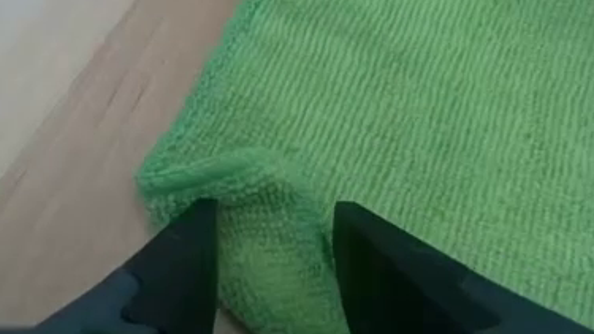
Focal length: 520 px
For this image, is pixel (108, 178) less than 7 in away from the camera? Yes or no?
Yes
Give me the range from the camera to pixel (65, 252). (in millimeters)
102 mm
